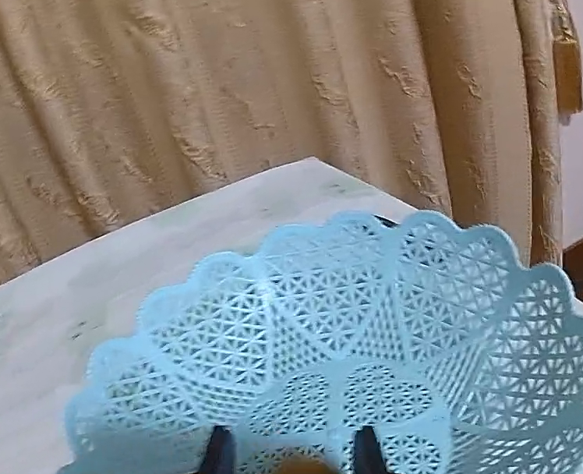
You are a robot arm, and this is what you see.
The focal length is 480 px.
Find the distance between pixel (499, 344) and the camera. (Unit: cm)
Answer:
About 19.2cm.
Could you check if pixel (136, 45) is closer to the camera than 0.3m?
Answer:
No.
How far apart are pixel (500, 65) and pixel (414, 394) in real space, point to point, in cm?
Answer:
About 73.3cm.
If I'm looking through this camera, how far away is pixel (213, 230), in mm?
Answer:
About 440mm.
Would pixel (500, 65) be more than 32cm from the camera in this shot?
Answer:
Yes.
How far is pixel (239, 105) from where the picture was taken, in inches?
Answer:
About 29.7in.
